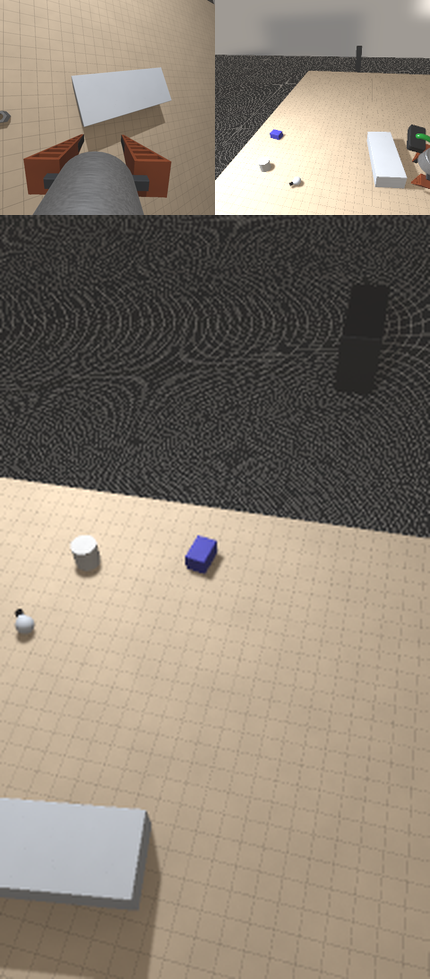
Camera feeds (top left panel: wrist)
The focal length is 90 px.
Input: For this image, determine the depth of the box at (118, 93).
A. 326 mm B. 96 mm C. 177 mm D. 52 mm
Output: C. 177 mm
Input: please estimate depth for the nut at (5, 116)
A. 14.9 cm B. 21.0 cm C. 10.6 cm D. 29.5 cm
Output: A. 14.9 cm
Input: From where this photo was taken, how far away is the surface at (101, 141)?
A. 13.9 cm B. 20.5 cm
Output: B. 20.5 cm
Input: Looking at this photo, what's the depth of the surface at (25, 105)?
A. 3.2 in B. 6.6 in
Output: B. 6.6 in
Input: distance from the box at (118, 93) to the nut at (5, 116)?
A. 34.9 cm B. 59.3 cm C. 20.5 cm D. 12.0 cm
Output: C. 20.5 cm
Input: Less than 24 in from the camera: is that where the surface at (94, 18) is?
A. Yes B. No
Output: A. Yes
